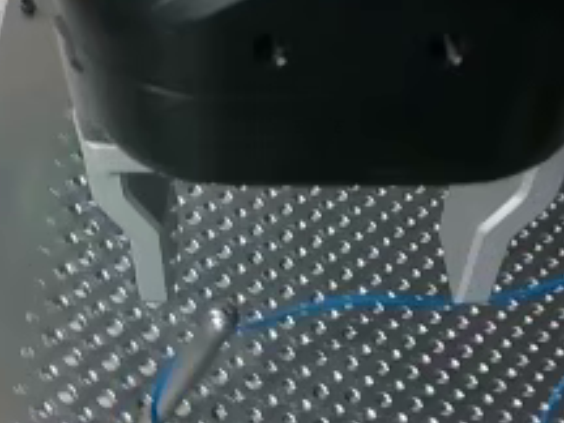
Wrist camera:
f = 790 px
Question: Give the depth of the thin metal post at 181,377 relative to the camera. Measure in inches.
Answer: 12.4 inches

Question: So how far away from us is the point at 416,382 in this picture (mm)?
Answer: 476 millimetres

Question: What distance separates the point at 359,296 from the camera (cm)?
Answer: 49.4 centimetres

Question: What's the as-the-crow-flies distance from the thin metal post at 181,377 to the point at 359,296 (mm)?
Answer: 200 millimetres

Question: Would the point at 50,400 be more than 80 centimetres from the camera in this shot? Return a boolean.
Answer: False

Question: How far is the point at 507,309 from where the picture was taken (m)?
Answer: 0.531 metres

